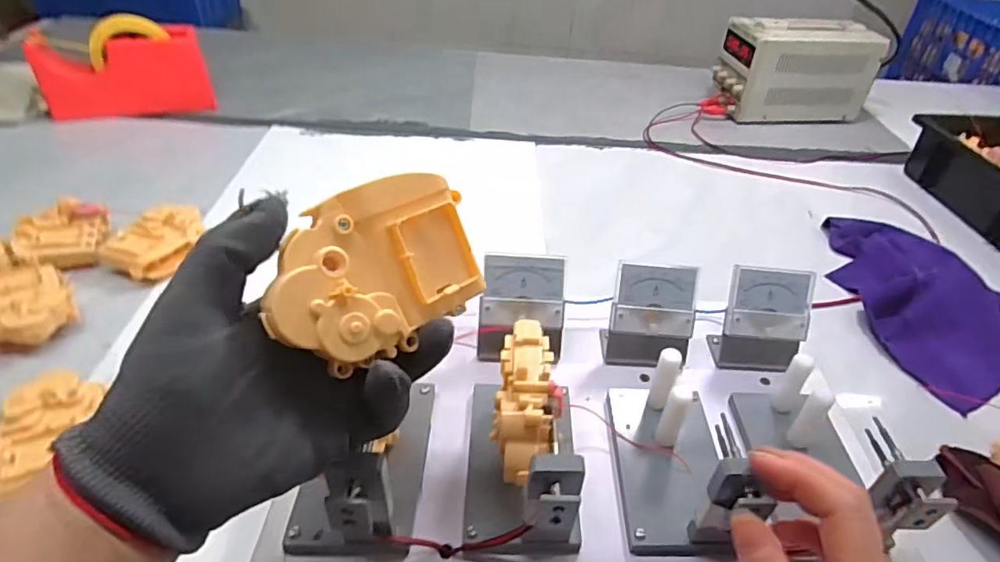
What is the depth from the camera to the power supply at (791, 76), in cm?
104.8
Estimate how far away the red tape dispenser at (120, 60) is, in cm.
80.1
